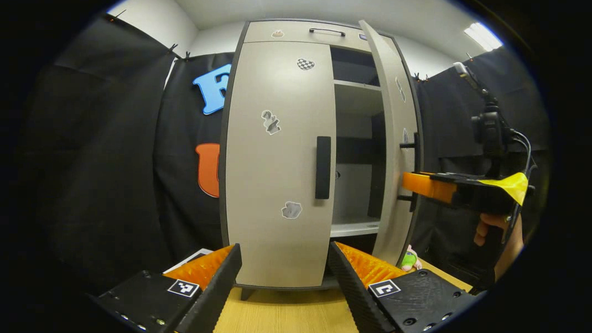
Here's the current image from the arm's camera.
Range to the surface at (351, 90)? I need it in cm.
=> It's about 42.7cm away.
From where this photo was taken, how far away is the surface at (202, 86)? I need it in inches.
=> I'd estimate 30.1in.
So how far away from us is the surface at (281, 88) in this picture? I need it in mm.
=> About 373mm from the camera.
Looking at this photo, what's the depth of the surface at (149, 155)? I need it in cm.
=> It's roughly 64.9cm from the lens.
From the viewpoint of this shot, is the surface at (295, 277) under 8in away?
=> No
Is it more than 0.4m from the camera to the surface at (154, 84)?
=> Yes
